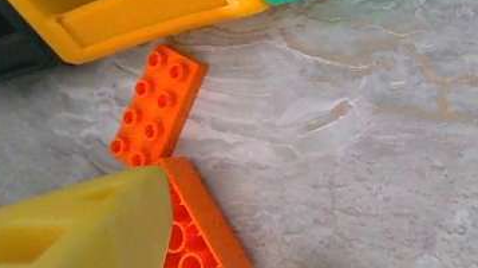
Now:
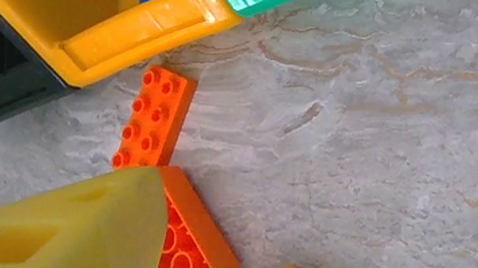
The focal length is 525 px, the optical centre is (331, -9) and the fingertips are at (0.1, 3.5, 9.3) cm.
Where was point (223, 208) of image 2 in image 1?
[235, 205]
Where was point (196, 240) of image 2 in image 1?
[207, 241]
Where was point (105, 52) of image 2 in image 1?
[108, 30]
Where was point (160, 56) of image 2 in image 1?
[167, 36]
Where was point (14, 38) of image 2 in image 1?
[3, 7]
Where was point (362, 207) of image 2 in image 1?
[392, 216]
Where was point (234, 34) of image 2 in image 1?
[254, 18]
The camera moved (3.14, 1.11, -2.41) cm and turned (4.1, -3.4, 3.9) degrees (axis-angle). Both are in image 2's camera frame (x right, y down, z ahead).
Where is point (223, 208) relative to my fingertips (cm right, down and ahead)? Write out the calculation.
Same point in image 1: (235, 205)
Lens distortion: small
Without the rotation = (235, 205) rotated by (-4.1, 3.4, -3.9) degrees = (281, 253)
Parallax in x = 281 - 223 = 58 px
Pixels from centre = 281 - 331 = -50 px
Depth = (focal length * move right - pixels from centre * move ahead) / parallax = (525 * 3.14 - (-50) * (-2.41)) / 58 = (1648.5 - 120.5) / 58 = 1528 / 58 = 26.3 cm
Right of the camera = (x - centre x) * depth / focal length = (223 - 331) * 26.3 / 525 = -5.4 cm
Down from the camera = (y - centre y) * depth / focal length = (208 - (-9)) * 26.3 / 525 = 10.9 cm
Offset = (right, down, depth) - fingertips = (-5.4, 10.9, 26.3) - (0.1, 3.5, 9.3) = (-5.5, 7.4, 17.0) cm
Between the fingers? no
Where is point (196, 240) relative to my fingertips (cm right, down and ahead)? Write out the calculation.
Same point in image 1: (207, 241)
Lens distortion: small
Without the rotation = (207, 241) rotated by (-4.1, 3.4, -3.9) degrees = (254, 293)
Parallax in x = 254 - 196 = 58 px
Pixels from centre = 254 - 331 = -77 px
Depth = (focal length * move right - pixels from centre * move ahead) / parallax = (525 * 3.14 - (-77) * (-2.41)) / 58 = (1648.5 - 185.57) / 58 = 1462.93 / 58 = 25.2 cm
Right of the camera = (x - centre x) * depth / focal length = (196 - 331) * 25.2 / 525 = -6.5 cm
Down from the camera = (y - centre y) * depth / focal length = (240 - (-9)) * 25.2 / 525 = 12.0 cm
Offset = (right, down, depth) - fingertips = (-6.5, 12.0, 25.2) - (0.1, 3.5, 9.3) = (-6.6, 8.5, 15.9) cm
Between the fingers? no
